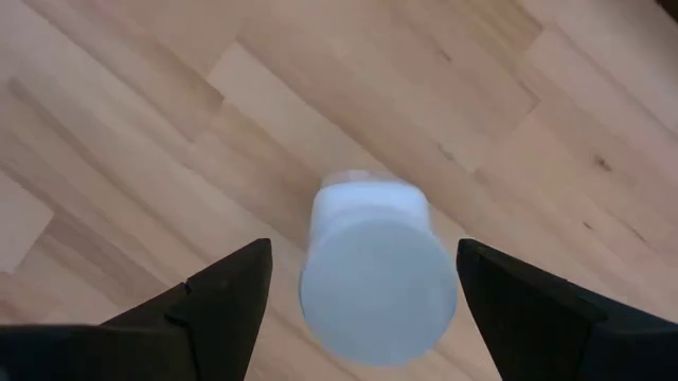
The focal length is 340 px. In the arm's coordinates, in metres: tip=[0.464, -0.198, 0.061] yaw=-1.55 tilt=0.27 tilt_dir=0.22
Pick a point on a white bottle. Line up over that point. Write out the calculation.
White bottle: at (373, 266)
Going straight down, the gripper lands at: (370, 250)
Offset right in the image: about -0.001 m
Offset up in the image: about 0.002 m
Image right, in the arm's axes = (cos(yaw), sin(yaw)) = (cos(-1.55), sin(-1.55)) = (0.021, -1.000)
Image up, in the arm's axes = (-sin(yaw), cos(yaw)) = (1.000, 0.021)
Move = offset right * image right + offset up * image up = -0.001 * (0.021, -1.000) + 0.002 * (1.000, 0.021) = (0.002, 0.001) m
New position = tip + move = (0.464, -0.198) + (0.002, 0.001) = (0.466, -0.197) m
Distance to move = sqrt(0.002^2 + 0.001^2) = 0.002 m
Lined up before the move (within 0.02 m)? 0.002 < 0.02, so yes
